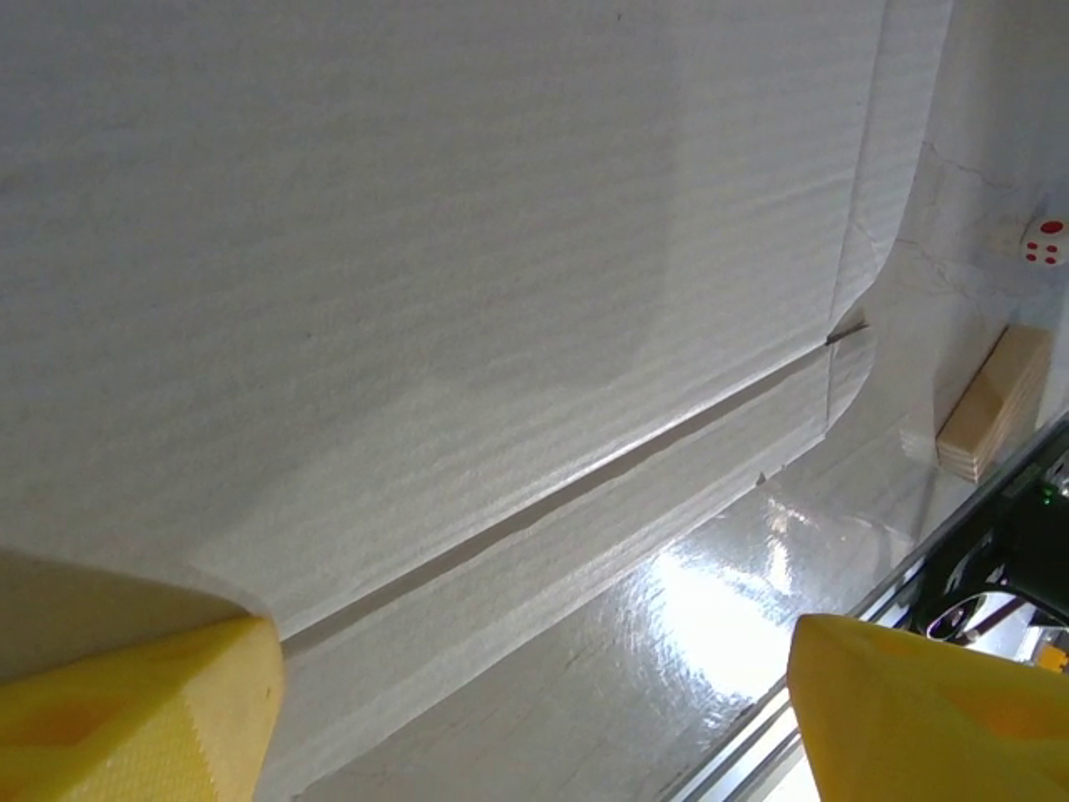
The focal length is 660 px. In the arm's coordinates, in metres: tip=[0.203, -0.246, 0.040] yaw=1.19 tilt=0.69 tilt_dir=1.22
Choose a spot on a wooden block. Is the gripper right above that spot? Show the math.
Wooden block: at (996, 401)
Where the gripper would land: (439, 569)
Gap right in the image ≈ 0.246 m
Gap up in the image ≈ -0.037 m, after correcting for the viewing angle (in raw pixels, the point is above the landing spot)
Image right, in the arm's axes = (cos(yaw), sin(yaw)) = (cos(1.19), sin(1.19)) = (0.372, 0.928)
Image up, in the arm's axes = (-sin(yaw), cos(yaw)) = (-0.928, 0.372)
Move = gap right · image right + gap up · image up = 0.246 · (0.372, 0.928) + (-0.037) · (-0.928, 0.372) = (0.126, 0.215) m
Goal = tip + move = (0.203, -0.246) + (0.126, 0.215) = (0.329, -0.031) m
Length of the move = √(0.126² + 0.215²) = 0.249 m
Lined up (within 0.02 m)? 0.249 ≥ 0.02, so no
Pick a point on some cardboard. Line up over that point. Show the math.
Cardboard: at (364, 274)
Where the gripper would land: (439, 569)
Gap right in the image ≈ -0.008 m
Gap up in the image ≈ 0.052 m
Image right, in the arm's axes = (cos(yaw), sin(yaw)) = (cos(1.19), sin(1.19)) = (0.372, 0.928)
Image up, in the arm's axes = (-sin(yaw), cos(yaw)) = (-0.928, 0.372)
Move = gap right · image right + gap up · image up = -0.008 · (0.372, 0.928) + 0.052 · (-0.928, 0.372) = (-0.051, 0.012) m
Goal = tip + move = (0.203, -0.246) + (-0.051, 0.012) = (0.152, -0.234) m
Length of the move = √((-0.051)² + 0.012²) = 0.052 m
Lined up before moving (within 0.02 m)? 0.052 ≥ 0.02, so no
